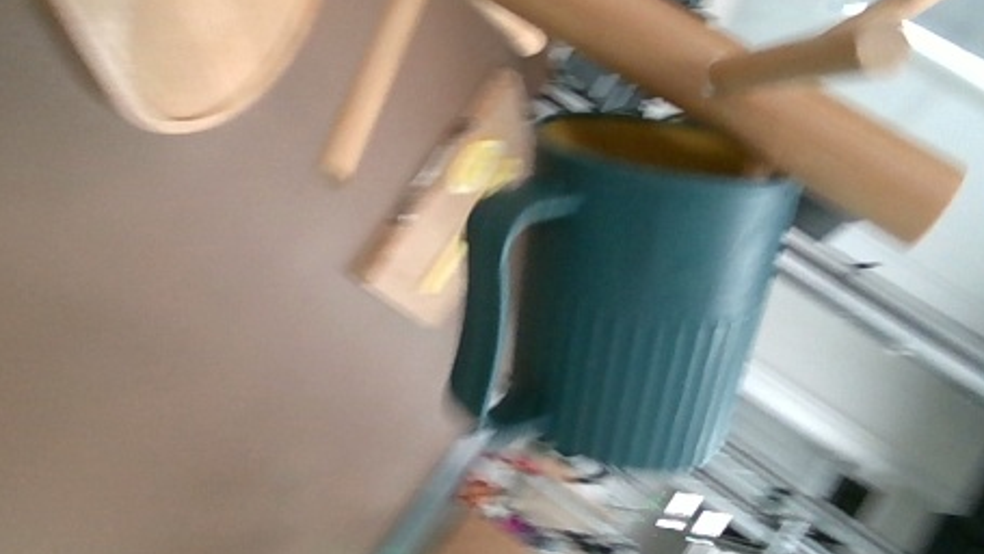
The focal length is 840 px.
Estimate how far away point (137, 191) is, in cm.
42.3
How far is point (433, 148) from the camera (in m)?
0.75
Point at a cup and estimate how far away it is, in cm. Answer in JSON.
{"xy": [652, 312], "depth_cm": 22.4}
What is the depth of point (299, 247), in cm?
63.1
